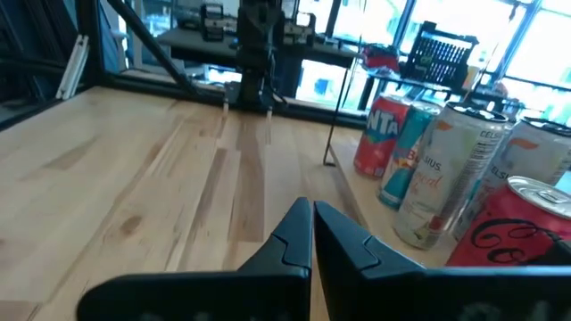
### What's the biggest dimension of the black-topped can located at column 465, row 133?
0.157 m

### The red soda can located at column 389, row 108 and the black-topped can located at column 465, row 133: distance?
0.151 m

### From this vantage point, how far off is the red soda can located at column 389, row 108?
0.401 m

